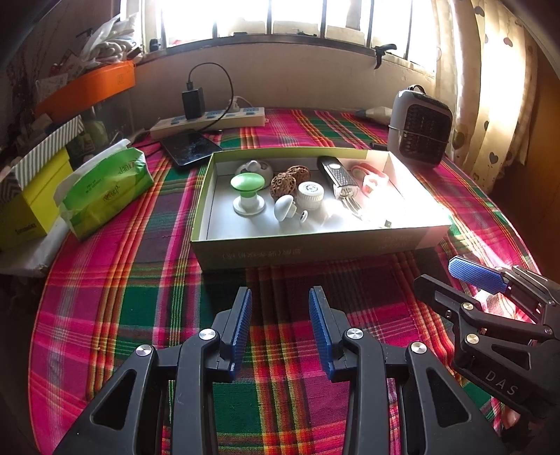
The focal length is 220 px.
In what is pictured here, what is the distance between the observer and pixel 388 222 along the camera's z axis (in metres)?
0.210

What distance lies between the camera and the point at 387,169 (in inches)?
10.58

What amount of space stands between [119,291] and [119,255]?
0.044 metres

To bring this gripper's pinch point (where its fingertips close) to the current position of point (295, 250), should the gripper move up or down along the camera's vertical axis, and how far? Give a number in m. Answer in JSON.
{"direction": "up", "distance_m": 0.026}

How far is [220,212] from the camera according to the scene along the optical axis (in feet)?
0.701

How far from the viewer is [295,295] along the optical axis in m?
0.159

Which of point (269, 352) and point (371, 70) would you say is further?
point (371, 70)

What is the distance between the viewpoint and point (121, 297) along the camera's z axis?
0.481 ft

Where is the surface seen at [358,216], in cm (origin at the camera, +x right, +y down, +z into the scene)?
(8.3, -2.2, 21.6)

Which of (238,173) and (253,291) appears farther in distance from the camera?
(238,173)

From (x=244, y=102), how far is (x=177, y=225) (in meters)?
0.402

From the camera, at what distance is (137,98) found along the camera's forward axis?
15.58 inches

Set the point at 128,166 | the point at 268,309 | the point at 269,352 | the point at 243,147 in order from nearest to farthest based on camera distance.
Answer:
the point at 269,352 < the point at 268,309 < the point at 128,166 < the point at 243,147

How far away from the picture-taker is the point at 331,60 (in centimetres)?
41.6

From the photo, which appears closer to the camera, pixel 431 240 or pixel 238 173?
pixel 431 240

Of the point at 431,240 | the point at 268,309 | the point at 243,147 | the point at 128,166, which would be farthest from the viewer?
the point at 243,147

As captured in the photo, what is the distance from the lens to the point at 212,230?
19.7cm

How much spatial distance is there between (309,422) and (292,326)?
0.232 feet

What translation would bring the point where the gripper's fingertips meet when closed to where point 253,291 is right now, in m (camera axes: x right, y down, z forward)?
(-0.020, 0.006, 0.029)

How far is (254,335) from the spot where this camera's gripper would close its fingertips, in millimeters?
37

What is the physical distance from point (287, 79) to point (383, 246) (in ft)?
1.686

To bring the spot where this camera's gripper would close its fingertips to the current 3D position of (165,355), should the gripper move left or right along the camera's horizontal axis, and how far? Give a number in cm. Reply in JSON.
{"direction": "left", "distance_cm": 4.5}

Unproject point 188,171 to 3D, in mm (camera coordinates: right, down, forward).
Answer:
(-128, -94, 274)

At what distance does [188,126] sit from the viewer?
373 millimetres

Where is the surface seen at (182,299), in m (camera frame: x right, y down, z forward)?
(-0.075, 0.048, 0.152)

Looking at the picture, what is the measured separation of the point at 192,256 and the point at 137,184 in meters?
0.136

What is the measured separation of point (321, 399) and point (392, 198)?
23.3 cm
